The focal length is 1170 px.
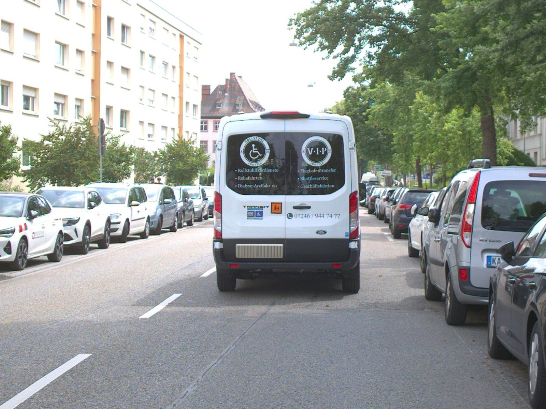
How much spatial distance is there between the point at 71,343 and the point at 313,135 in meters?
5.06

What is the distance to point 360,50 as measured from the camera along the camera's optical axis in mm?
51148

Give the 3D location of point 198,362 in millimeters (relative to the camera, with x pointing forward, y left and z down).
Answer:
(9779, 627, 1311)

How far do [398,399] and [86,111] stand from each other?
194ft

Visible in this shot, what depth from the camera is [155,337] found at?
11372 mm

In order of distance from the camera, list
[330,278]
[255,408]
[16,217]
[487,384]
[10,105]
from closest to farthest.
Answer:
1. [255,408]
2. [487,384]
3. [330,278]
4. [16,217]
5. [10,105]

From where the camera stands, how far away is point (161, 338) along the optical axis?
36.9 ft

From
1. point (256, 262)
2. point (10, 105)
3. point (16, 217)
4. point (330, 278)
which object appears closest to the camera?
point (256, 262)

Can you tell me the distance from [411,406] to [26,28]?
50329 millimetres

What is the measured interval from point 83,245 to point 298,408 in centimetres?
1938

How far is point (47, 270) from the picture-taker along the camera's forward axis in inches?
854

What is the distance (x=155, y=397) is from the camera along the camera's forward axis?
26.3ft

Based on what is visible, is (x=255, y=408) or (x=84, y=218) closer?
(x=255, y=408)

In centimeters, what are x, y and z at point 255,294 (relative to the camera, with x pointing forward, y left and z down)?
(1583, 24, 122)

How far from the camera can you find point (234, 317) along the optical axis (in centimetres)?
1314

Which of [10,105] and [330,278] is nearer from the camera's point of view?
[330,278]

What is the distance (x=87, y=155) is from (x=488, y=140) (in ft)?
68.7

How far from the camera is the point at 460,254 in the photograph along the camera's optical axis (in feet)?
42.5

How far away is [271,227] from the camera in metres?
15.0

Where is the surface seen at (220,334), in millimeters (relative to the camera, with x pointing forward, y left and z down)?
(11643, 520, 1293)

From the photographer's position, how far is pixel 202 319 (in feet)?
42.8

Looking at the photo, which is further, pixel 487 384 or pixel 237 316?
pixel 237 316

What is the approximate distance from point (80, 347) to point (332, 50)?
1623 inches
